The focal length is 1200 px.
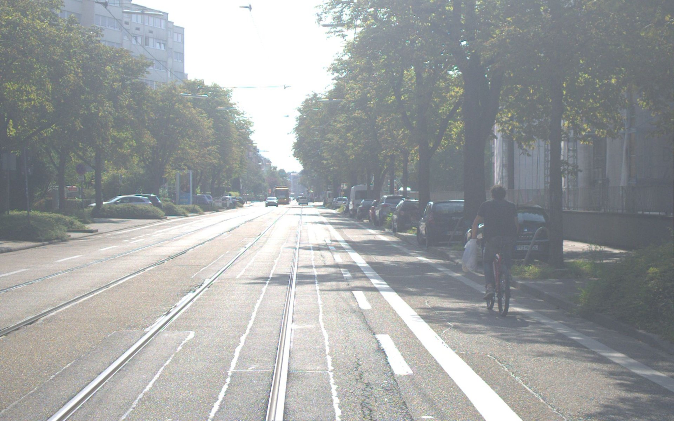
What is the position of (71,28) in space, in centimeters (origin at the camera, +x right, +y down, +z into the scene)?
(-957, -639, 4366)

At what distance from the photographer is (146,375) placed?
1007 cm

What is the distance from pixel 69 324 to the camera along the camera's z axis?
13892 mm

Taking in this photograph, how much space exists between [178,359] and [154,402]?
2.13 m

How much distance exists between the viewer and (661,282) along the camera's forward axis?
14372 mm

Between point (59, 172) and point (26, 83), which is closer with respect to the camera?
point (26, 83)

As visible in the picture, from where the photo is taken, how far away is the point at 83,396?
901cm

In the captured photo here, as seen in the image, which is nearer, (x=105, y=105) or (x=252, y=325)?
(x=252, y=325)

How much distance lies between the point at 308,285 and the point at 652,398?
37.4 feet

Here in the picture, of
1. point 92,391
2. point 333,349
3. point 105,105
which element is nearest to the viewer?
point 92,391

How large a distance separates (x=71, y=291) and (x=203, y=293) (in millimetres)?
2042

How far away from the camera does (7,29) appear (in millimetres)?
39554

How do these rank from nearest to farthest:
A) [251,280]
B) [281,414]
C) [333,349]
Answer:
[281,414], [333,349], [251,280]

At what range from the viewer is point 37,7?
1644 inches

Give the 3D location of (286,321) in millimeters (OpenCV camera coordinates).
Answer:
(-581, 1374, 14362)

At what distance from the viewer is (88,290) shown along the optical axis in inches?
737

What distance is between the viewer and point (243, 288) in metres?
19.4

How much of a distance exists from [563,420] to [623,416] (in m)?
0.51

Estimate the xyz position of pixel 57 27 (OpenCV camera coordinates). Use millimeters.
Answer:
(-9410, -6017, 40731)

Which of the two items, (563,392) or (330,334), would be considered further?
(330,334)

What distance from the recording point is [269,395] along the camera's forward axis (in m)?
9.13

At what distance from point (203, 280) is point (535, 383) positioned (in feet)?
37.9

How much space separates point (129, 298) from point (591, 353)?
766cm
